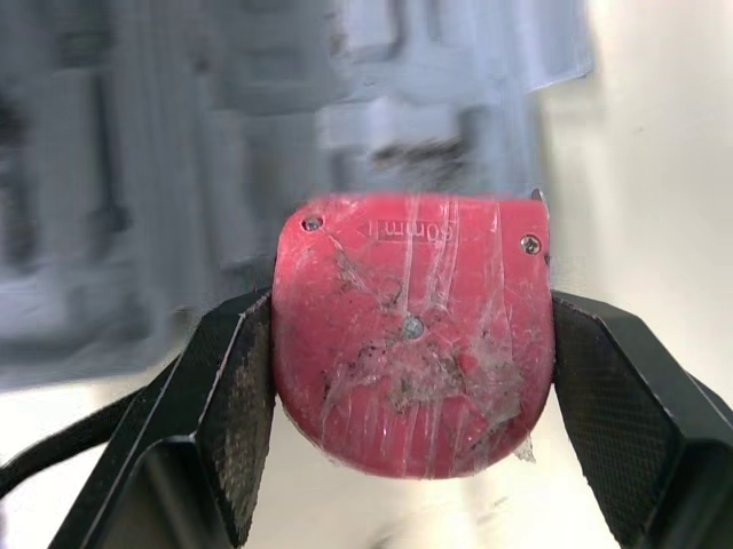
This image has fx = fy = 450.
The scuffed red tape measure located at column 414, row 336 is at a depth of 8.6 cm.
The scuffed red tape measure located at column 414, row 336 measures 5.5 cm across.
